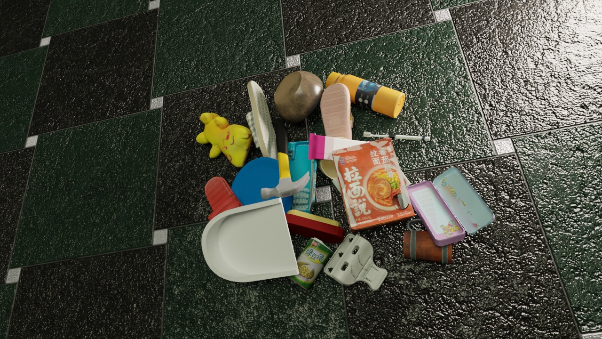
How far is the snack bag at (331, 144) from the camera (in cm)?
116.3
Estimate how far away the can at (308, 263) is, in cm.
110.4
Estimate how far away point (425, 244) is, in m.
1.02
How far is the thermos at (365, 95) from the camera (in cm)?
128.8
